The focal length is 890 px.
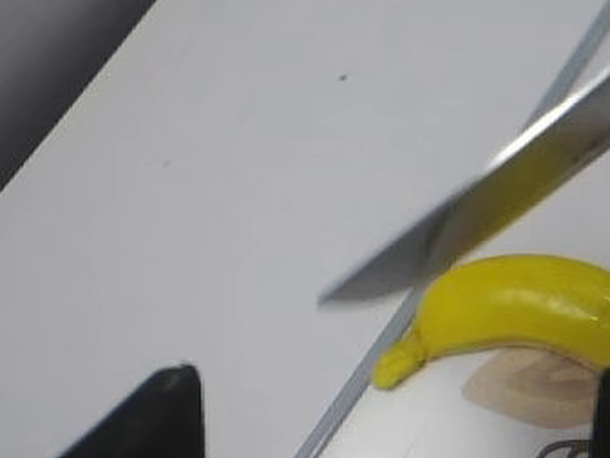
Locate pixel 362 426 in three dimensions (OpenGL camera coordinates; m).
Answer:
(0.023, -0.076, -0.348)

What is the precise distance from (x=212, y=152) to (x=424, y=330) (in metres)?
0.137

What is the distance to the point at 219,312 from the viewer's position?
0.385 meters

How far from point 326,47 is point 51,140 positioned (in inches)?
5.53

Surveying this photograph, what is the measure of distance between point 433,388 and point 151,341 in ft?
0.410

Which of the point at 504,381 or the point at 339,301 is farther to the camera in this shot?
the point at 339,301

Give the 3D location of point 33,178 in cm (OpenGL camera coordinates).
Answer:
(-12.8, 2.4, -43.5)

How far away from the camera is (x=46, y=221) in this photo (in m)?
0.425

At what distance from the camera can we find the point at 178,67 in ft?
1.414

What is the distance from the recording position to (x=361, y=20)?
1.344 ft

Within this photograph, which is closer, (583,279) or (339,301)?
(583,279)

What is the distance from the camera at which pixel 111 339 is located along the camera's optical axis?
15.60 inches

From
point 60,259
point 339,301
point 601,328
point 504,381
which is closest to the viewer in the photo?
point 601,328

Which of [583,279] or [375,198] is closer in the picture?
[583,279]

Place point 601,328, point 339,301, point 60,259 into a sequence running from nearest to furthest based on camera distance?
point 601,328
point 339,301
point 60,259

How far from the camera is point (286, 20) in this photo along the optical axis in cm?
42.1

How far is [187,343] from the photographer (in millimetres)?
386

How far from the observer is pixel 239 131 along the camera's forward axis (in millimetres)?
410

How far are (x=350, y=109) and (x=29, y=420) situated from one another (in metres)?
0.192

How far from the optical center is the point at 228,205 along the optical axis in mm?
400

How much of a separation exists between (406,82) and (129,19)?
168 millimetres

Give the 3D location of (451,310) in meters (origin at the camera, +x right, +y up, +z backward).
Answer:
(0.054, -0.030, -0.326)

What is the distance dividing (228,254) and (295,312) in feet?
0.136
